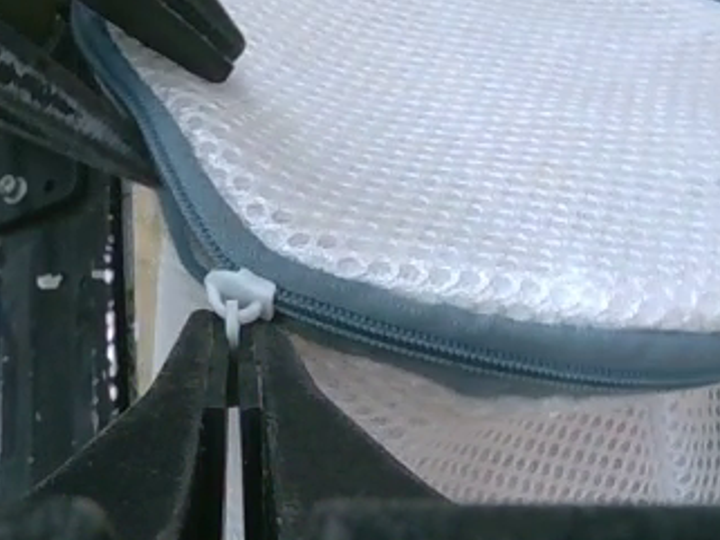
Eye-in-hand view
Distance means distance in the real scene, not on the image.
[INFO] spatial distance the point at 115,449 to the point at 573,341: 0.073 m
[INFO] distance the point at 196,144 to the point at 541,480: 0.080 m
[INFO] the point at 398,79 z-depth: 0.172 m
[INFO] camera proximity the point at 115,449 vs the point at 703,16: the point at 115,449
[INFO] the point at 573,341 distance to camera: 0.140 m
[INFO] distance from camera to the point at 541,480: 0.167 m
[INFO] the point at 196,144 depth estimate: 0.142 m
